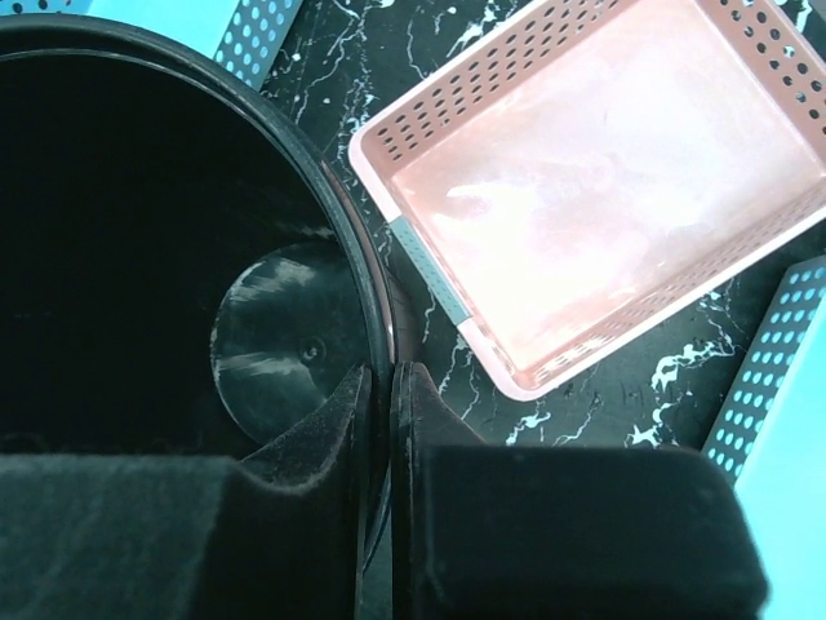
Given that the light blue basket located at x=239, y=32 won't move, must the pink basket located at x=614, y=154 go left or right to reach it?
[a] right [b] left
[b]
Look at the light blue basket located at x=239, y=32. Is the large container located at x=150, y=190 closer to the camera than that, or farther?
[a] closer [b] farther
[a]
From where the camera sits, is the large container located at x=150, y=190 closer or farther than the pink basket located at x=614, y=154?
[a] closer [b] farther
[a]
